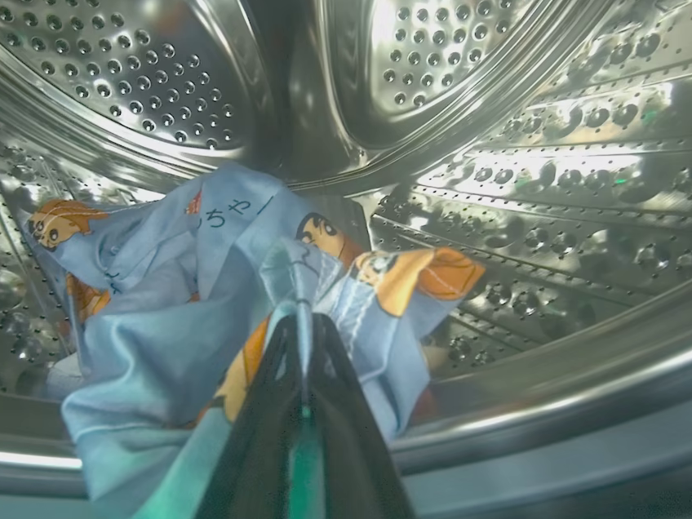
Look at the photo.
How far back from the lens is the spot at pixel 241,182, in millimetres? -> 182
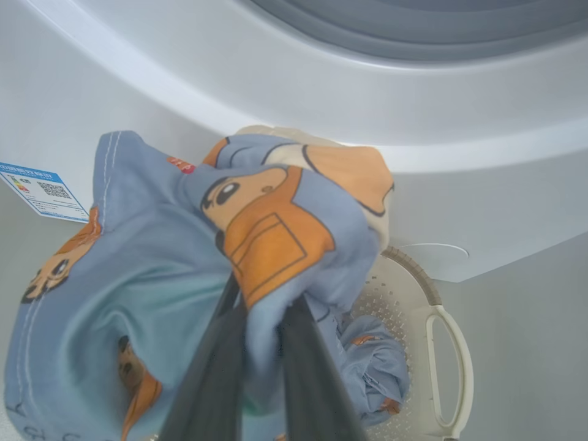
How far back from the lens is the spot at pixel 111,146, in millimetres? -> 131
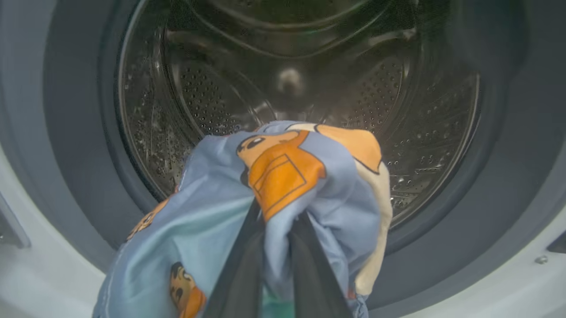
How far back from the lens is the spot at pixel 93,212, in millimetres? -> 148
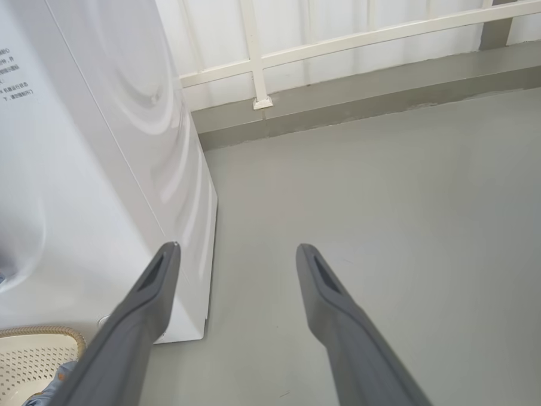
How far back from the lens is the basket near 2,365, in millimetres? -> 446
